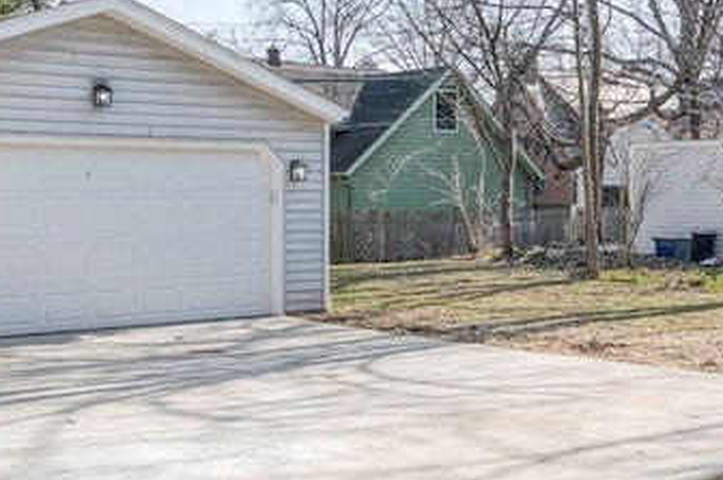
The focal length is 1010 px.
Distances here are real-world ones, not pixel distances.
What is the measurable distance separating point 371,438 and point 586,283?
11278 millimetres

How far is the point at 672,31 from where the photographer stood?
23.2 meters

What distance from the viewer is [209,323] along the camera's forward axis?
11.3 meters

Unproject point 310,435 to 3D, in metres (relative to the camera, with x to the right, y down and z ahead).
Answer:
(-0.31, 1.19, 6.10)

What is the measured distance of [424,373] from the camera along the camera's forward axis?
833 cm

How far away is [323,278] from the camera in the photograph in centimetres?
1243

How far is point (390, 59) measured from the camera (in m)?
26.9

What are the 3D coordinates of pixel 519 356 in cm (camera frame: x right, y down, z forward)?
(143, 107, 939)

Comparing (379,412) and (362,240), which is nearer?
(379,412)

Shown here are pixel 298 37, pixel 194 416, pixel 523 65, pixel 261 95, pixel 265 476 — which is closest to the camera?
pixel 265 476

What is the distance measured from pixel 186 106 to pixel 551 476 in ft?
23.3

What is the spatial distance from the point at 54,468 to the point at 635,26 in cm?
2073

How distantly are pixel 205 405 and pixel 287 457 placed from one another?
4.96 feet

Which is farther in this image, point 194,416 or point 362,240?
point 362,240

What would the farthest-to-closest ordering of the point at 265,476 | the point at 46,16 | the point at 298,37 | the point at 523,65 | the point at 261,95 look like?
the point at 298,37 > the point at 523,65 > the point at 261,95 > the point at 46,16 > the point at 265,476

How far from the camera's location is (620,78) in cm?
2470

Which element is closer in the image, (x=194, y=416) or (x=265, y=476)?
(x=265, y=476)

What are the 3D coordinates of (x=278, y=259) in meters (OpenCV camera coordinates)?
(-0.99, 0.23, 12.01)

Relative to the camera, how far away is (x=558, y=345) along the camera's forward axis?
10122mm

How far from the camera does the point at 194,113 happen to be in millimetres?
11204

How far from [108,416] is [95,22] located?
535 cm

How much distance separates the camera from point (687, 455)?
18.8 feet

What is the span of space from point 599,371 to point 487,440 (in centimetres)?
286
